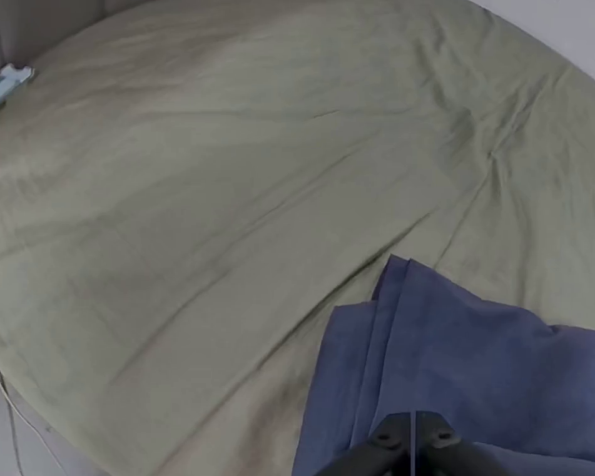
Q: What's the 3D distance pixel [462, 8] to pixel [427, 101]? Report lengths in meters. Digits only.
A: 0.58
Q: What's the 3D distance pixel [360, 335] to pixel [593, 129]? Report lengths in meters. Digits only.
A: 0.61
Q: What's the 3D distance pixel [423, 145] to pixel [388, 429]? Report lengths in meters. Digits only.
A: 0.29
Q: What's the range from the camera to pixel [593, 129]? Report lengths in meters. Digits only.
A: 0.47
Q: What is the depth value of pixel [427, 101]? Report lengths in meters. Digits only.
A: 0.37
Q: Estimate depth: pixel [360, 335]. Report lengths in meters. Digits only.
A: 0.19
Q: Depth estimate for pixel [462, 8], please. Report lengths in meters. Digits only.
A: 0.70
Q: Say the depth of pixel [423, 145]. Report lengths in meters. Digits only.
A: 0.32
